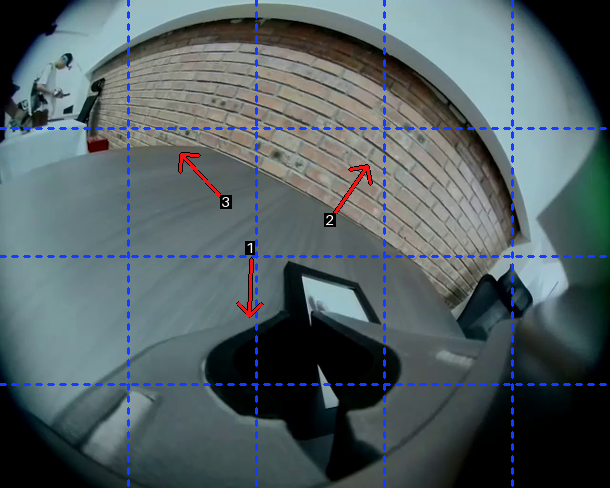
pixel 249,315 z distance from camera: 12 cm
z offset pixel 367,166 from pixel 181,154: 16 cm
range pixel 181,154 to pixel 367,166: 67 cm
